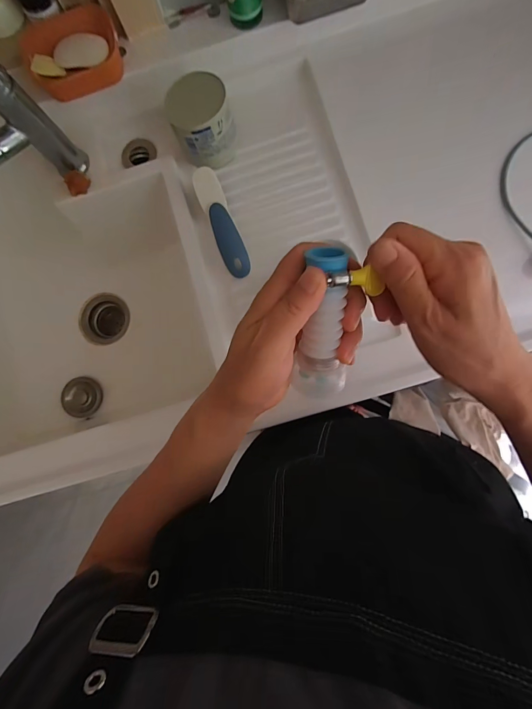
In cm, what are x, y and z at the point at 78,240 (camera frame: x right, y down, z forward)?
(-41.2, -25.1, 74.3)

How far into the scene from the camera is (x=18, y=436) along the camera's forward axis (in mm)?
658

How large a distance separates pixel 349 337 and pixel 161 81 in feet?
1.776

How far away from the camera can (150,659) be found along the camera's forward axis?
0.540 feet

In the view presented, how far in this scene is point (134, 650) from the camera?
167 mm

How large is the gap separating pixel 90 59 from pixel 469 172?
2.023ft

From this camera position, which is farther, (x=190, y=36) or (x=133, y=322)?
(x=133, y=322)

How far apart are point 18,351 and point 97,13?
57.1 centimetres

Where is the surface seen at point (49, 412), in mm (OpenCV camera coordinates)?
(-457, 123, 713)

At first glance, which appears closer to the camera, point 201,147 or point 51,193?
point 201,147

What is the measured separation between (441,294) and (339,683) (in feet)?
0.649

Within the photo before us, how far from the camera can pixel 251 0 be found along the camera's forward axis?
457 mm

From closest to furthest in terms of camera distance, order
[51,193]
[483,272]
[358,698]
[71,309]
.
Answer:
[358,698]
[483,272]
[51,193]
[71,309]

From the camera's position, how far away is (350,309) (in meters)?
0.228

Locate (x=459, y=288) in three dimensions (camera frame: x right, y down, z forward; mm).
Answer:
(107, -36, 186)

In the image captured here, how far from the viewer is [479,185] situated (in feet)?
1.840

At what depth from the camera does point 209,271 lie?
0.515 m

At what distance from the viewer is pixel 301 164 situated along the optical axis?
0.526m

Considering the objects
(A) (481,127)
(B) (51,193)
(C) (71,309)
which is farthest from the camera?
(C) (71,309)

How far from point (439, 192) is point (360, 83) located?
0.800 feet

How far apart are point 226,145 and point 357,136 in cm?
28.2

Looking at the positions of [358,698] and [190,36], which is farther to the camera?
[190,36]

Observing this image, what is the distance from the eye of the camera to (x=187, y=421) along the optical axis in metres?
0.261
